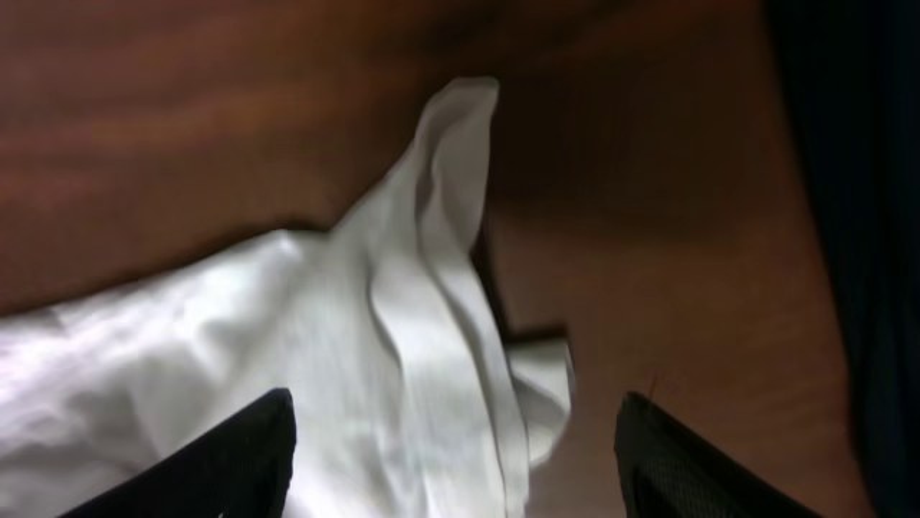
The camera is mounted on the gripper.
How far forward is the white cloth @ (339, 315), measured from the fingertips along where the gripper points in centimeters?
7.5 cm
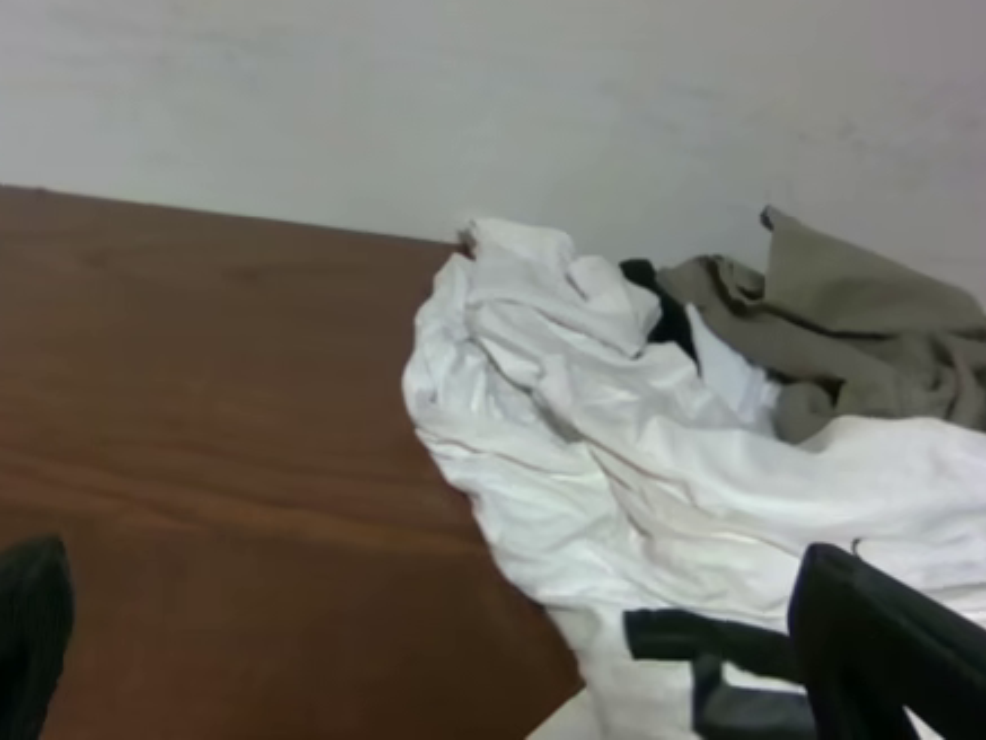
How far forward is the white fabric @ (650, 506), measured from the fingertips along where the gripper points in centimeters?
18.8 cm
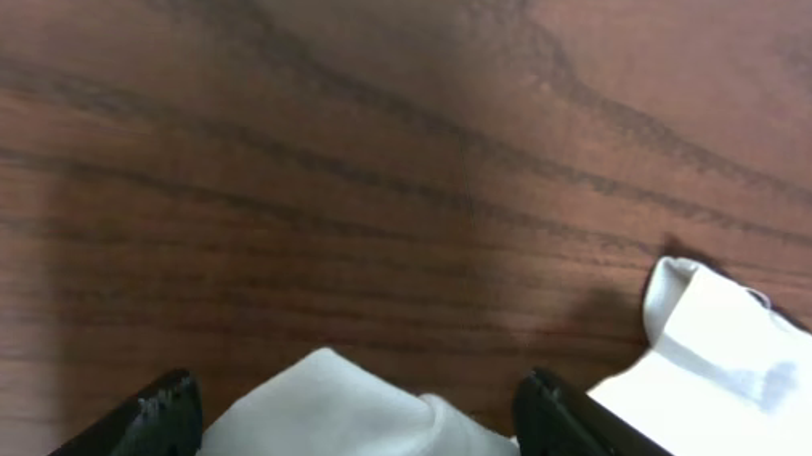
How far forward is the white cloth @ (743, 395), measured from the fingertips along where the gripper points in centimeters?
3.1 cm
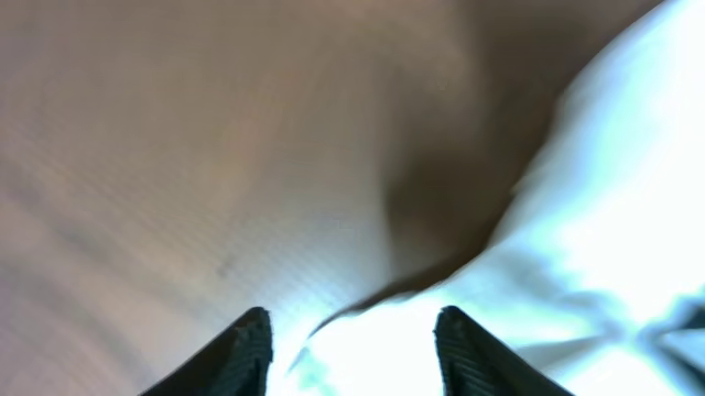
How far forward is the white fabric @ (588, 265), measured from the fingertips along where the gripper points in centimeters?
8.1 cm
